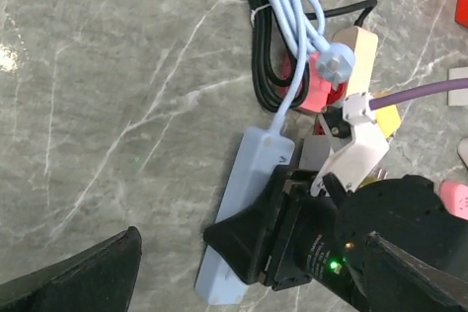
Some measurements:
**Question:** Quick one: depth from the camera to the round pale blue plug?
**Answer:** 14.2 in

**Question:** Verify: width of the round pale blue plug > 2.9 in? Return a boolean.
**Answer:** False

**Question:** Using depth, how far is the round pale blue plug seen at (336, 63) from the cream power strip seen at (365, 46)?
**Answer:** 2.9 in

